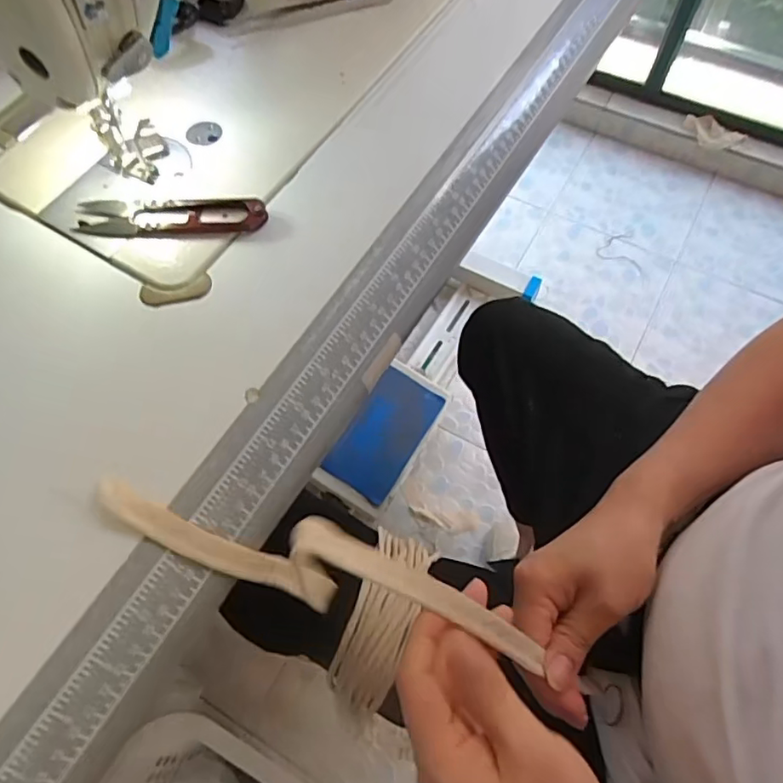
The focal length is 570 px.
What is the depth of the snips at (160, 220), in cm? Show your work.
Edges: (78, 220), (267, 216)
Real size ≈ 11.9 cm
Size in pixels = sqrt((267 - 78)^2 + (220 - 216)^2) = 189 px
Distance from the camera = focal length * real size / size in pixels = 570 * 11.9 / 189 = 35.9 cm
